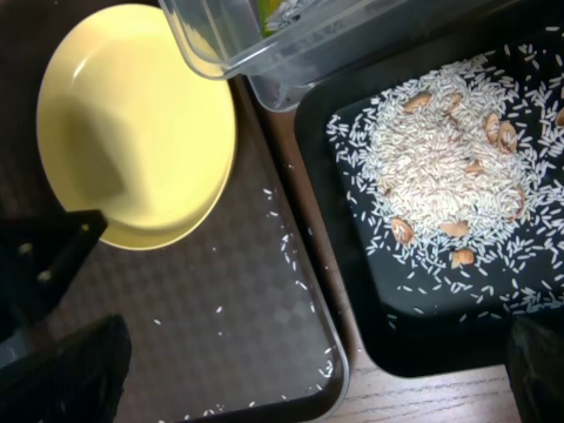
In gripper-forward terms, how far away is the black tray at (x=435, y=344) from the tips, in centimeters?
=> About 12.5cm along the axis.
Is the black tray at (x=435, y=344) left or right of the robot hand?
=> I'm going with right.
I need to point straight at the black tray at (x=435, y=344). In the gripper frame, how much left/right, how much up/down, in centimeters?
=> It's 8.2cm right and 11.9cm down.
